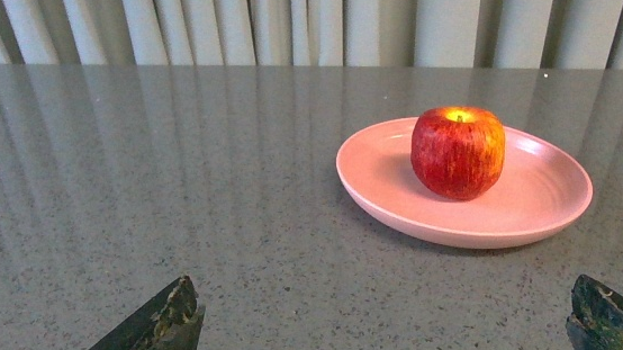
1. Do I correct left or right to get aligned with the shallow pink plate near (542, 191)?
Right.
2. Do I correct left or right to get aligned with the apple?
Right.
3. Forward gap along the gripper's axis between gripper tips and the shallow pink plate? [centimetres]
22.7cm.
4. How far does the hand have to reach forward to get level with the apple? [centimetres]
21.2cm.
